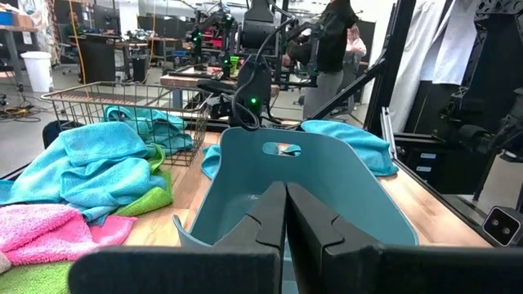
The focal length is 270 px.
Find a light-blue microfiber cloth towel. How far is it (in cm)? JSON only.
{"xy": [158, 126], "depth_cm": 53.6}
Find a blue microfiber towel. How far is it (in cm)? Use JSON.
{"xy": [211, 156], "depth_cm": 56.0}
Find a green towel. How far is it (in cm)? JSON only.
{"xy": [38, 278], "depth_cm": 23.1}
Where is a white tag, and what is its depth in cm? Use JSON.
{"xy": [28, 41], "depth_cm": 461.0}
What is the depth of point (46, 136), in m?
0.564
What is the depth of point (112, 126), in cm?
46.6
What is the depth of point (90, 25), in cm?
475.7
